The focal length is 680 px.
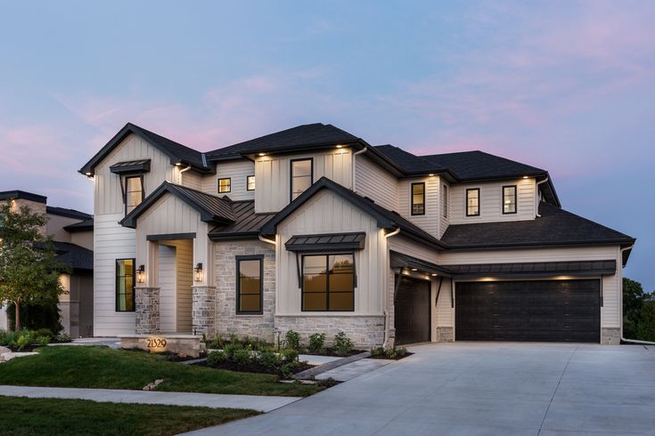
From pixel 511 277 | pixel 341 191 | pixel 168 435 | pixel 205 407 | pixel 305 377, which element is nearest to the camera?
pixel 168 435

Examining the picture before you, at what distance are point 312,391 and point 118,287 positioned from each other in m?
15.4

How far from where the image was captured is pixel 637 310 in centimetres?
4797

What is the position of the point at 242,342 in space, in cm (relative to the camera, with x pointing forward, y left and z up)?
(2125, 263, -386)

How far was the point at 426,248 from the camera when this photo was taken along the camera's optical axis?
25.4 metres

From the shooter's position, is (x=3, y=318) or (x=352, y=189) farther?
(x=3, y=318)

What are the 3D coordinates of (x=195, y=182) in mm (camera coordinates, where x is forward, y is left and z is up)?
(27453, 5292, 1412)

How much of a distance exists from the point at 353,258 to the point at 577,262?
9300 mm

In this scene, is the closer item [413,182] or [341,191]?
[341,191]

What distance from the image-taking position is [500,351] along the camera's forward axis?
21.4m

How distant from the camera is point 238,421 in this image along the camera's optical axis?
35.0 feet

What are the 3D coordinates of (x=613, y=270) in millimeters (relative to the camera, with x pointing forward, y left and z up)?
(24469, -10229, -1896)

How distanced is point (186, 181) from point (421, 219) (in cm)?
951

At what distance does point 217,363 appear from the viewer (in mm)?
16750

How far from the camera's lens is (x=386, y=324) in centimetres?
2086

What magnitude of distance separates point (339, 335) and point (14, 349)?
9496 millimetres

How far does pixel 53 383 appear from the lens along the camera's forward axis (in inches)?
601

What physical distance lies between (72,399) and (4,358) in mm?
7016

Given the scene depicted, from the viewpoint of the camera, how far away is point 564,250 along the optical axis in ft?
84.2

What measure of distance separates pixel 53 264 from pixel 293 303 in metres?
9.53

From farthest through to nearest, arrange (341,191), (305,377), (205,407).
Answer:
(341,191)
(305,377)
(205,407)

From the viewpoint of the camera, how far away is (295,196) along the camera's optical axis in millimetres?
24656
